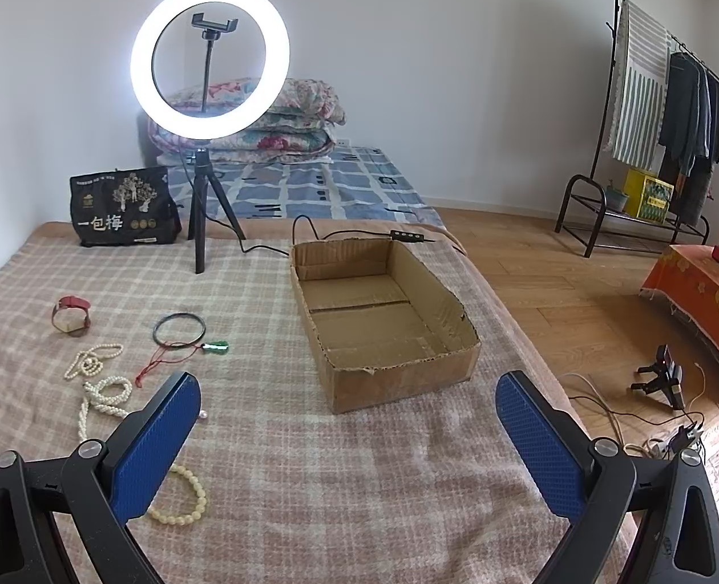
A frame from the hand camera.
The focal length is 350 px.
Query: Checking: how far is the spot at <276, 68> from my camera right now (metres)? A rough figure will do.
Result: 0.42 metres
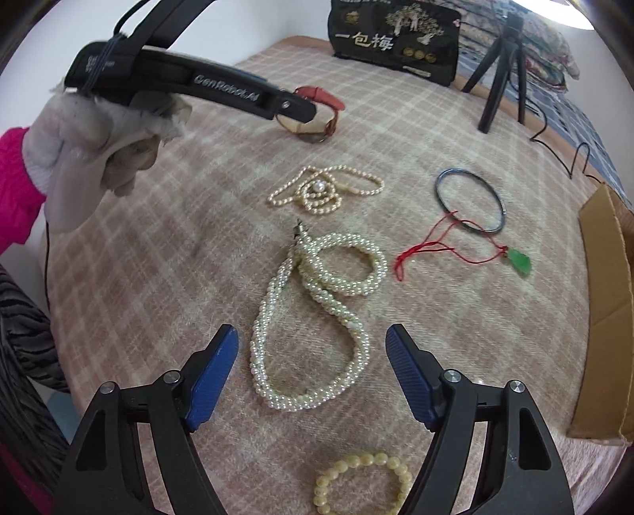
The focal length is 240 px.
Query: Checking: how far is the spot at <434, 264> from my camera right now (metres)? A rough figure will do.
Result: 0.15 metres
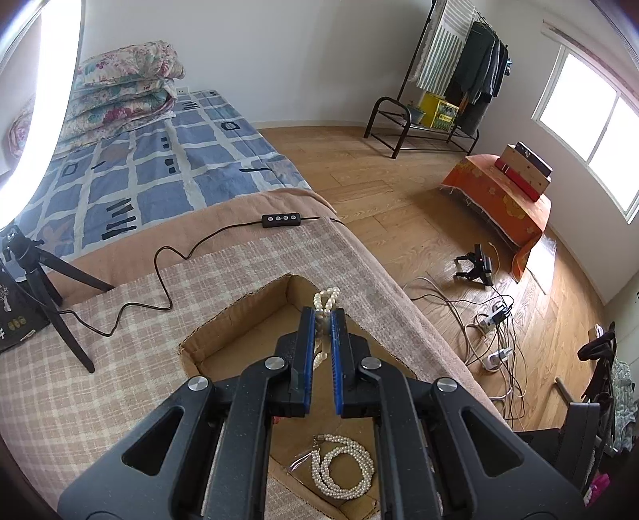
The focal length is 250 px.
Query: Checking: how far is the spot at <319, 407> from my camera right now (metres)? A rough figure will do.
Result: 0.24 metres
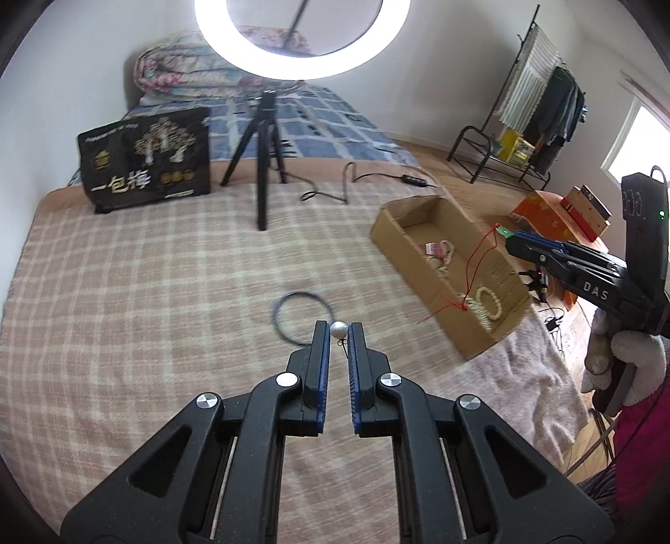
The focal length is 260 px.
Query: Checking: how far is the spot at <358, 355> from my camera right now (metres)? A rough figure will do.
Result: 0.10 metres
